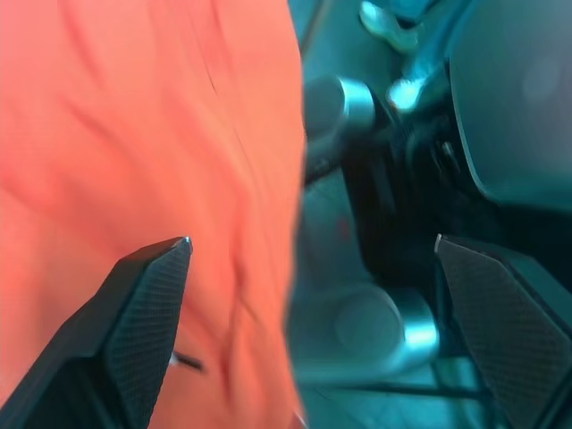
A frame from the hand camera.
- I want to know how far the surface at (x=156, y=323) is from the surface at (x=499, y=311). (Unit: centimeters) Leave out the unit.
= 7.6
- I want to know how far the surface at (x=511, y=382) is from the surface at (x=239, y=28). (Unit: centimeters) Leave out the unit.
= 19.3
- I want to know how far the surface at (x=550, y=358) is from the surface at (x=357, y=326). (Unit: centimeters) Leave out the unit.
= 28.9
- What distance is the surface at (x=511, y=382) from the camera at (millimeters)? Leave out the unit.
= 73
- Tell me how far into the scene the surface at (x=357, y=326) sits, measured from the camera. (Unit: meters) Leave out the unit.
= 0.340
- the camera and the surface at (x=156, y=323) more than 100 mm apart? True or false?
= false
